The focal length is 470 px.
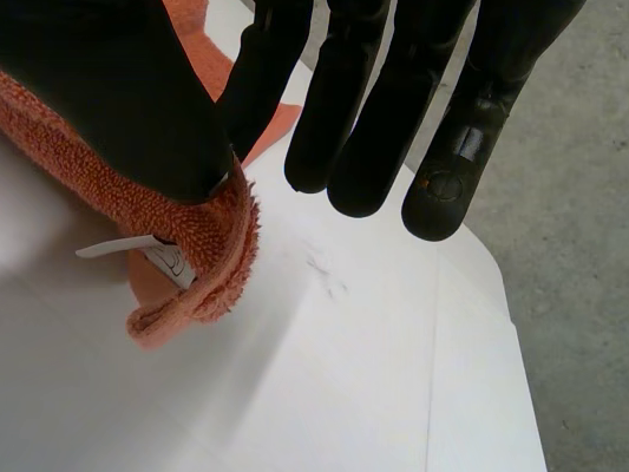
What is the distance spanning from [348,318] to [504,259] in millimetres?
463

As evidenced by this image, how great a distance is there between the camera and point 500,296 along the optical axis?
1.883 feet

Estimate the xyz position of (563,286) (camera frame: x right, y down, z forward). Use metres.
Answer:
(0.358, 0.072, 0.685)

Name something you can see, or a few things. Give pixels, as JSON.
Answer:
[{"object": "white label", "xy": [159, 257]}]

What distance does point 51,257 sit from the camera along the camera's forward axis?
0.181 meters

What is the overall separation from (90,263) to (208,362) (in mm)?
66

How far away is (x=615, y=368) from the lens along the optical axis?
0.718 metres

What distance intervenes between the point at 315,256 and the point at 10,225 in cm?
19.1

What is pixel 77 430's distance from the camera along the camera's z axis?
0.149m

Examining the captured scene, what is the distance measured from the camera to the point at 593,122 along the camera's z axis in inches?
23.11

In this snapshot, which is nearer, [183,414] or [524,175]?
[183,414]

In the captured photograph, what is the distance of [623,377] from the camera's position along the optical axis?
72.0 centimetres

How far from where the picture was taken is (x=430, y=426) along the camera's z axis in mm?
292

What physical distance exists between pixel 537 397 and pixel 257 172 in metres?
0.669

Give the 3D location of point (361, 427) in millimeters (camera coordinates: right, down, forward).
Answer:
(25, 101, 247)

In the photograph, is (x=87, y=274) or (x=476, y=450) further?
(x=476, y=450)

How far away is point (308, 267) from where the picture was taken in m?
0.309

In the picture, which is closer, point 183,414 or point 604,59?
point 183,414
